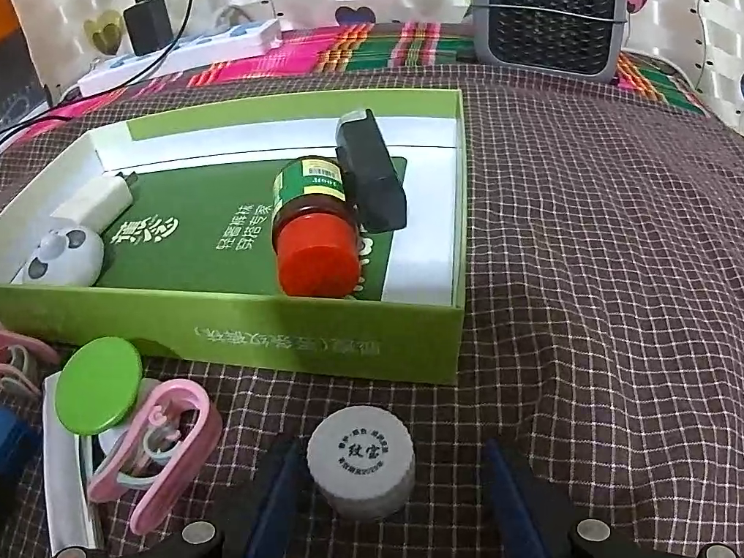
Q: With pixel columns counted from the left edge, is the centre column minus the grey heater's column negative or positive?
A: positive
B: negative
A: B
Q: Someone behind the camera has a finger on the grey heater. Should I tell them to slide it right or left to reach the grey round jar?
A: left
B: right
A: A
Q: Suppose the grey round jar and the grey heater were aligned directly in front of the lens, one behind the other. Which would be hidden, the grey round jar or the grey heater?
A: the grey heater
B: the grey round jar
A: A
